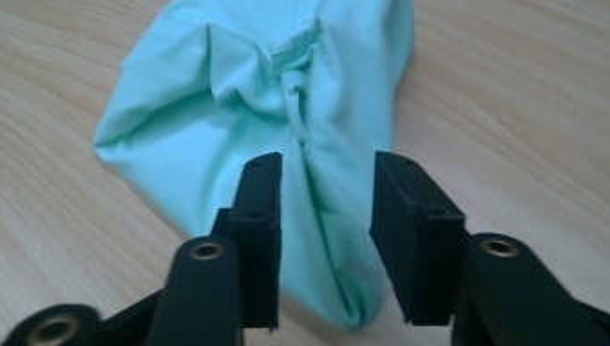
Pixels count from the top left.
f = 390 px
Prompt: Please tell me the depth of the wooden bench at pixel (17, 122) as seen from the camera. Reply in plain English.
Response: The depth at the wooden bench at pixel (17, 122) is 7.9 inches.

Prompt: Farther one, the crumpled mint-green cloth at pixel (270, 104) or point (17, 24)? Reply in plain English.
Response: Of the crumpled mint-green cloth at pixel (270, 104) and point (17, 24), the more distant from the viewpoint is point (17, 24).

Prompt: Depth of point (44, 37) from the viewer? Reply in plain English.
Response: Point (44, 37) appears at a camera distance of 9.2 inches.

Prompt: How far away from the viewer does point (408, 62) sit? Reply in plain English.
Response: Point (408, 62) appears at a camera distance of 8.7 inches.

